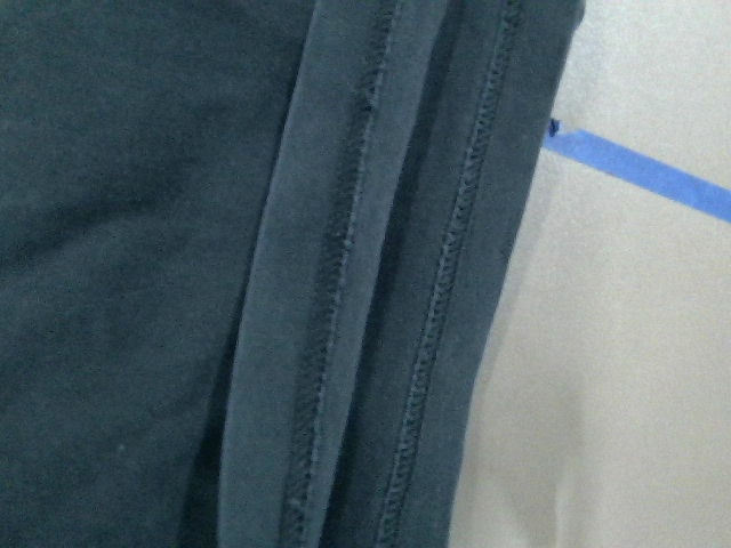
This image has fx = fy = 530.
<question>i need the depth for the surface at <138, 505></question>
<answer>Around 12.9 cm.</answer>
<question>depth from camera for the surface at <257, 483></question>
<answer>Around 12.9 cm.</answer>
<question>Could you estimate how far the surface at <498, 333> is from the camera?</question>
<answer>Around 15.6 cm.</answer>
